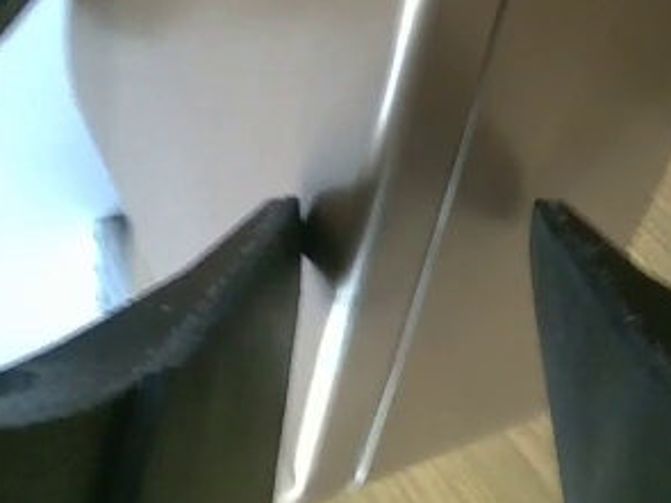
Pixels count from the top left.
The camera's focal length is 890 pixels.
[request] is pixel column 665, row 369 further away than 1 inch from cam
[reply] yep
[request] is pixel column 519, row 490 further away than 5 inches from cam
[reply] yep
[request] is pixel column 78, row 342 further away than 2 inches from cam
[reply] yep
